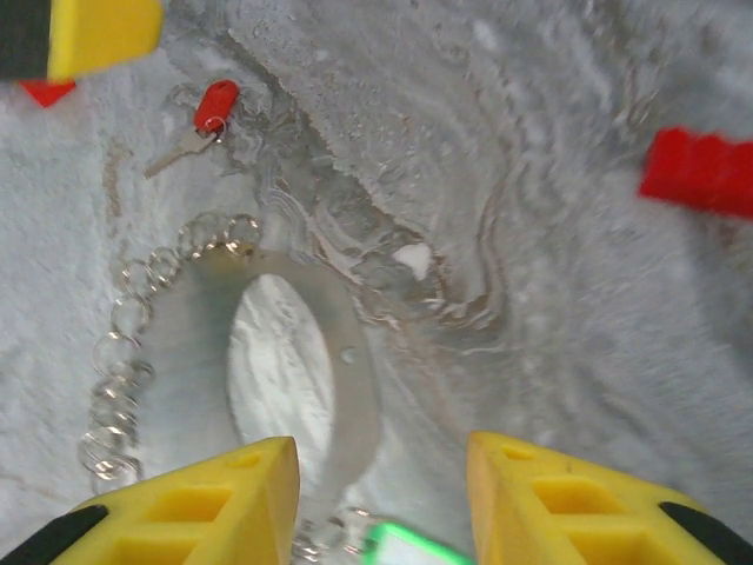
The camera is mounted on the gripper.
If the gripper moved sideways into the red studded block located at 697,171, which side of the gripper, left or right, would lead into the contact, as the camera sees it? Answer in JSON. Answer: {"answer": "right"}
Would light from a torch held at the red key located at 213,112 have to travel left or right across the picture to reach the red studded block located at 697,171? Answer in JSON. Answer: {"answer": "right"}
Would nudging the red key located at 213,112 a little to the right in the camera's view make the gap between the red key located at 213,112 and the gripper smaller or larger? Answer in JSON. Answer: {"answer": "smaller"}
